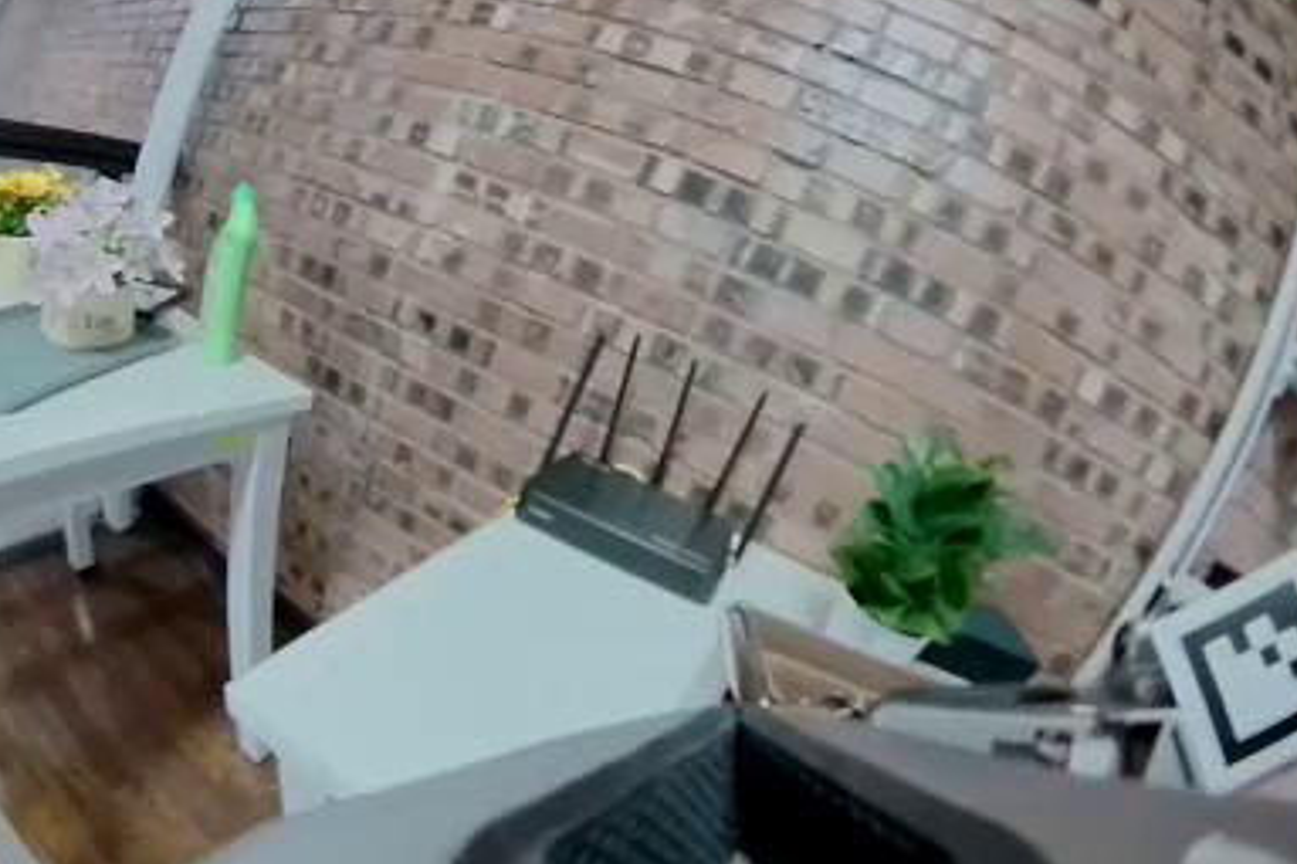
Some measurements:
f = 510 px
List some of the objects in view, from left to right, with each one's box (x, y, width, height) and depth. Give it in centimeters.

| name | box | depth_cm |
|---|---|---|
| white flower pot | [823, 593, 105, 71] | 49.0 |
| green potted plant | [826, 437, 227, 224] | 44.6 |

